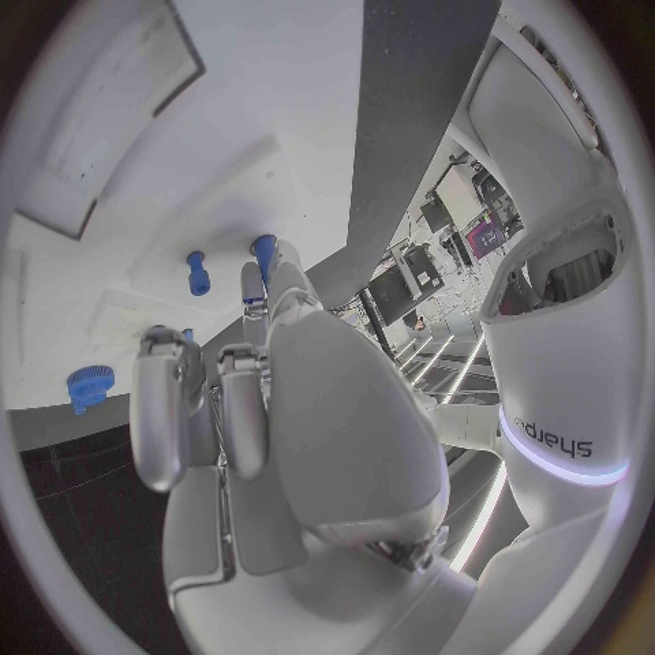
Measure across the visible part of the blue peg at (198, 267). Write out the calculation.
Real size ≈ 2.3 cm
Opposite edges: (197, 251), (200, 295)
Apparent size = sqrt((200 - 197)^2 + (295 - 251)^2) = 44 px
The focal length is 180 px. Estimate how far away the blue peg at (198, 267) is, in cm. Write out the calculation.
Depth = focal length * real size / apparent size = 180 * 2.3 / 44 = 9.4 cm
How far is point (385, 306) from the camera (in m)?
1.307
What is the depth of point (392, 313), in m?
1.289
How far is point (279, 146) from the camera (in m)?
0.077
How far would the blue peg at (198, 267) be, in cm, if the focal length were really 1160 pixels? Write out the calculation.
Depth = focal length * real size / apparent size = 1160 * 2.3 / 44 = 60.6 cm
